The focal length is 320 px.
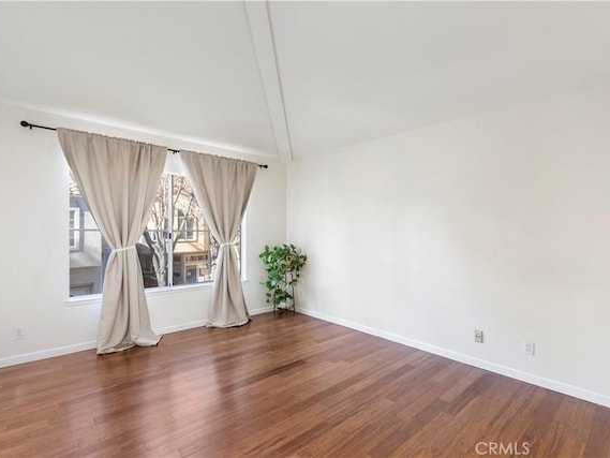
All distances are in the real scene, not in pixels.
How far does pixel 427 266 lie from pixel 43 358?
4.15 meters

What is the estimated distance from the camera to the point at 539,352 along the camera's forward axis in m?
2.76

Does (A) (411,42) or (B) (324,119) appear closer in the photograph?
(A) (411,42)

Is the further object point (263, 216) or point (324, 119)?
point (263, 216)

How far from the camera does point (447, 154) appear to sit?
338cm

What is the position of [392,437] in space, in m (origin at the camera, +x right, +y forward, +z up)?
(0.58, 2.09, -1.36)

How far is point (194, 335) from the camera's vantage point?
13.4 feet

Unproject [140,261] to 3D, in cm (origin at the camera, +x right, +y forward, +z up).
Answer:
(-206, 408, -40)

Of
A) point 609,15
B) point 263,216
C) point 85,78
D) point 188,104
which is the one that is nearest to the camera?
point 609,15

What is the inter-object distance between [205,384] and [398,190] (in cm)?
288

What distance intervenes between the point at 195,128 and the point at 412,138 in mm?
2639

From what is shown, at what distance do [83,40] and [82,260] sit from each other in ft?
7.44

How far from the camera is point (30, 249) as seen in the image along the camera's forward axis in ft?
10.8

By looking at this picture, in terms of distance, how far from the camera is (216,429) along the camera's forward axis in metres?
2.18

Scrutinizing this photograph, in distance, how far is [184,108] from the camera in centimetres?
364

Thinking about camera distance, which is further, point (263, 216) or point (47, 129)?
point (263, 216)

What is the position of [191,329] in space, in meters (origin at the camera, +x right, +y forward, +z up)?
(-1.51, 4.32, -1.34)

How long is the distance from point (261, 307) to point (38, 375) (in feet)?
9.11

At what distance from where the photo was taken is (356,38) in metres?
2.59

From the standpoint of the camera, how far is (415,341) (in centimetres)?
365

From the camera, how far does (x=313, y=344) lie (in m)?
3.74

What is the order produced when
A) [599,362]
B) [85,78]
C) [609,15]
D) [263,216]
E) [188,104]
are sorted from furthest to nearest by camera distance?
1. [263,216]
2. [188,104]
3. [85,78]
4. [599,362]
5. [609,15]

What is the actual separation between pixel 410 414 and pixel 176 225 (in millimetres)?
3509
